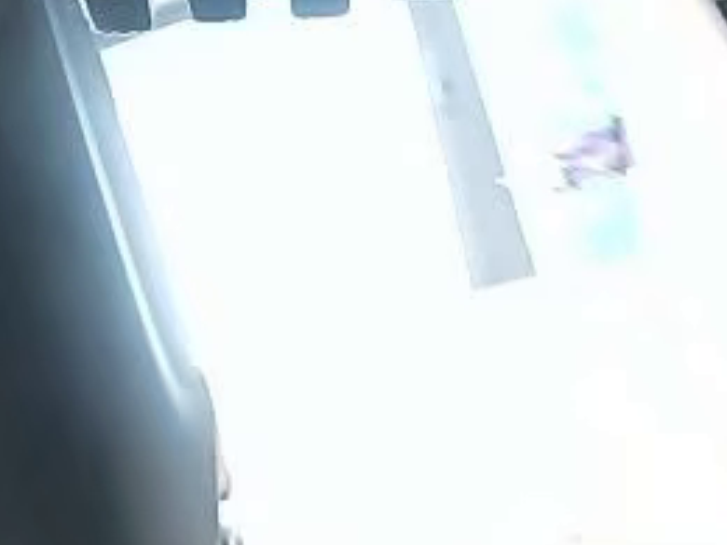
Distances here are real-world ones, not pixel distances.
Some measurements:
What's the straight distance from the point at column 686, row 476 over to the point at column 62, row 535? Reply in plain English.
The direct distance between the point at column 686, row 476 and the point at column 62, row 535 works out to 1.036 m.
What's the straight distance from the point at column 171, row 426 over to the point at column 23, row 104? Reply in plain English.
The direct distance between the point at column 171, row 426 and the point at column 23, row 104 works out to 0.028 m.
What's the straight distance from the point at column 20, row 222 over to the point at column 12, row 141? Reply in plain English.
The direct distance between the point at column 20, row 222 and the point at column 12, row 141 works out to 0.005 m.
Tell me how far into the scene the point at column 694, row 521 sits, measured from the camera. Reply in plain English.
Along the camera's viewing axis, the point at column 694, row 521 is 0.985 m out.
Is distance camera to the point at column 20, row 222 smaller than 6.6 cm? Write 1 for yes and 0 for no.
1
